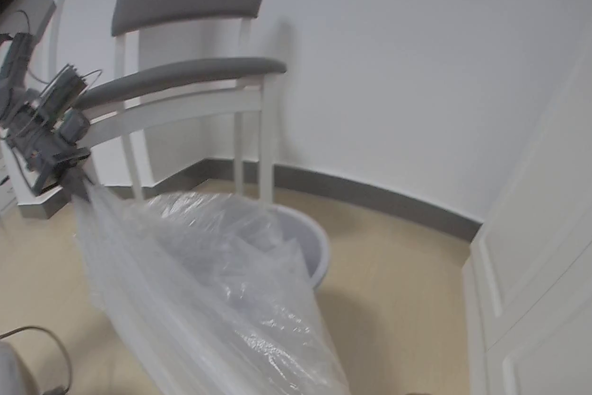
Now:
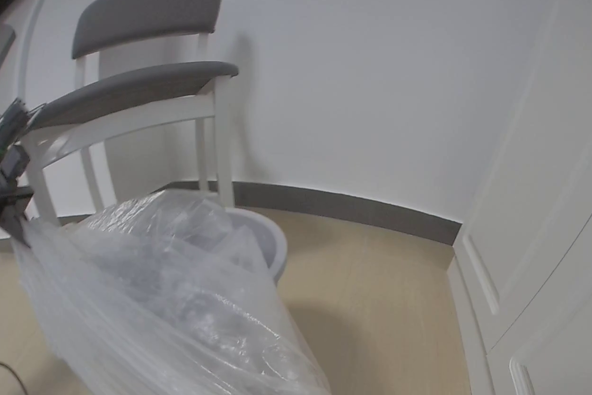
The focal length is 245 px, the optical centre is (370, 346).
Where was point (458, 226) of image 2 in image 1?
[478, 226]
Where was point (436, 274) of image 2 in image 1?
[451, 270]
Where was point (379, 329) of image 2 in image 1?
[395, 318]
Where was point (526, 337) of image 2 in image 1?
[520, 341]
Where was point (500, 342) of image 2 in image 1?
[499, 342]
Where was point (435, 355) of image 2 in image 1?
[442, 346]
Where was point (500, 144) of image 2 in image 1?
[524, 157]
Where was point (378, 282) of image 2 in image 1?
[398, 273]
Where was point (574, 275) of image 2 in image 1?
[566, 294]
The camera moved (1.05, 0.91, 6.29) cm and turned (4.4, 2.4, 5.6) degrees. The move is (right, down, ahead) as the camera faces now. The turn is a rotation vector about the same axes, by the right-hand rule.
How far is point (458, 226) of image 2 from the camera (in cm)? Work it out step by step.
Match in image 1: (478, 226)
Lens distortion: too large to triangulate
Depth ≈ 80.6 cm
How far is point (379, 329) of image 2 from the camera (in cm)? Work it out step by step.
Match in image 1: (395, 318)
Lens distortion: small
With the camera's turn undone = (395, 318) rotated by (-4.4, -2.4, -5.6) degrees = (383, 335)
Disparity in y = 335 - 329 = 6 px, too small to triangulate
Depth ≈ 51.9 cm
